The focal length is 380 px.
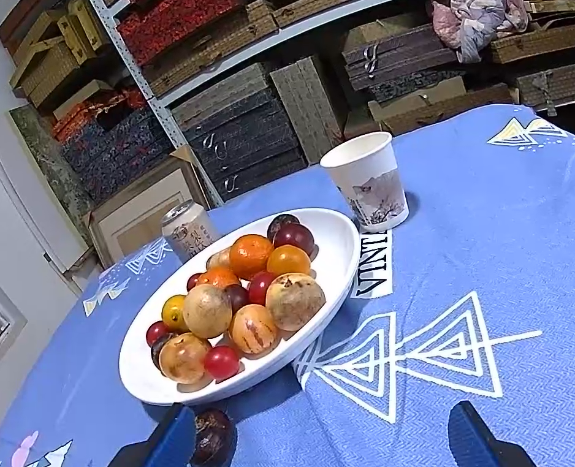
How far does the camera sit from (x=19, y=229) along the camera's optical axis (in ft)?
4.36

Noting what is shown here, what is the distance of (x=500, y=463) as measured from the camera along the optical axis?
0.216ft

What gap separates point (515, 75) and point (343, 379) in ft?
4.16

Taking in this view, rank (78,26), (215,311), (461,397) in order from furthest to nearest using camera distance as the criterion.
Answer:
(78,26), (215,311), (461,397)

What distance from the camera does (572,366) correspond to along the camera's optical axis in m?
0.15

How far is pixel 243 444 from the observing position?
21.7cm

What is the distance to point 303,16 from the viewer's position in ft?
3.73

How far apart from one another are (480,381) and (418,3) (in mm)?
1413

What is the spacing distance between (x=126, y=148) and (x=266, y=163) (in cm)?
64.9

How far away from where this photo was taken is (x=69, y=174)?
1.63 metres

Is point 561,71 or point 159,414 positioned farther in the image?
point 561,71

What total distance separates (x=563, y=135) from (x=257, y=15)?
1108 mm

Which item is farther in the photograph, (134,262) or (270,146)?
(270,146)

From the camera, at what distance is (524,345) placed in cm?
17.7

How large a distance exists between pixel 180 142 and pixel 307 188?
1.06 meters

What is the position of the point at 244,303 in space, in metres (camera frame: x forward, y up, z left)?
(0.307, -0.057, 0.036)

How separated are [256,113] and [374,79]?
0.44 m

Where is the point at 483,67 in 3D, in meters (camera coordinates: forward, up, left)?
(1.082, 0.603, -0.640)

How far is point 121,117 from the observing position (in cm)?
163.6

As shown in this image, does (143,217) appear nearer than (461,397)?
No

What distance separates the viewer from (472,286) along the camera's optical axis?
0.787 feet

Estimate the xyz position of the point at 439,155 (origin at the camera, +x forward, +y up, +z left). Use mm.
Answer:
(452, 106, -190)

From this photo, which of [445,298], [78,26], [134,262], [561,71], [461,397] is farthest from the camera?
[78,26]
